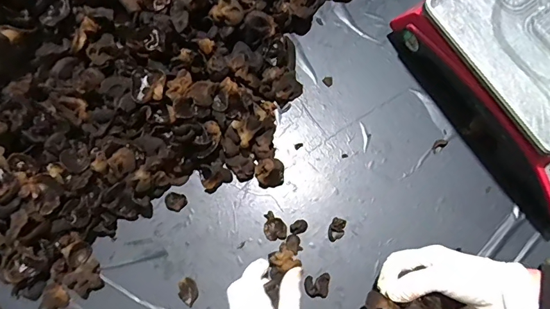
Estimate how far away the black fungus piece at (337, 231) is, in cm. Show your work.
Opposite edges: (337, 217), (332, 242)
Real size ≈ 3.1 cm
Size in pixels = √((337 − 332)² + (242 − 217)²) = 25 px
Focal length ≈ 410 px
Distance from the camera = focal length × real size ÷ size in pixels = 410 × 3.1 ÷ 25 = 50.8 cm
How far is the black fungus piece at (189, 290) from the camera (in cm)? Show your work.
Opposite edges: (189, 277), (189, 307)
Real size ≈ 3.6 cm
Size in pixels = 307 − 277 = 30 px
Distance from the camera = focal length × real size ÷ size in pixels = 410 × 3.6 ÷ 30 = 49.2 cm
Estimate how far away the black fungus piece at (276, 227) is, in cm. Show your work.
Opposite edges: (271, 211), (271, 241)
Real size ≈ 3.7 cm
Size in pixels = 241 − 211 = 30 px
Distance from the camera = focal length × real size ÷ size in pixels = 410 × 3.7 ÷ 30 = 50.6 cm
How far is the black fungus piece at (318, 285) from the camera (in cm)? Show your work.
Opposite edges: (303, 285), (329, 285)
Real size ≈ 3.0 cm
Size in pixels = 329 − 303 = 26 px
Distance from the camera = focal length × real size ÷ size in pixels = 410 × 3.0 ÷ 26 = 47.3 cm
